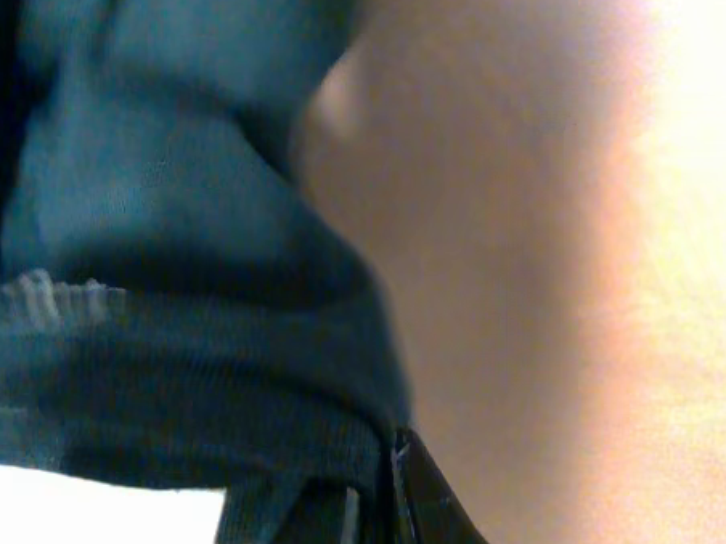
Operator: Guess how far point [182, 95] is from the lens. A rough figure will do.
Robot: 157 millimeters
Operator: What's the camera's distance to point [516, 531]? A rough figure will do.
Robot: 207 millimeters
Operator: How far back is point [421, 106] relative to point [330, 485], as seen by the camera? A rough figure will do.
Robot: 119 millimeters
